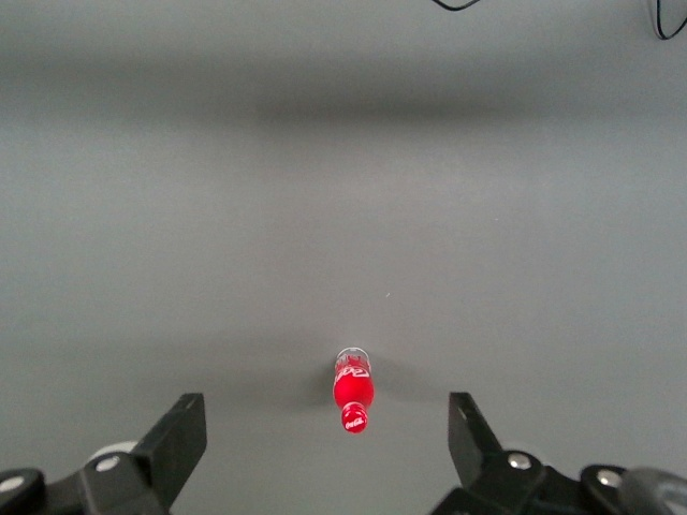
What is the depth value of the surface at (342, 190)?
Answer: 0.621 meters
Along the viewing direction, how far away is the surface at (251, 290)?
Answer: 0.631 meters
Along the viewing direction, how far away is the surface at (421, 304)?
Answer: 0.633 meters
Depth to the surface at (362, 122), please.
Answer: 0.613 meters
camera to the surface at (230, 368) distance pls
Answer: 0.640 meters
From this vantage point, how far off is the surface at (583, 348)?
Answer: 0.639 meters
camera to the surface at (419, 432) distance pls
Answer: 0.652 meters
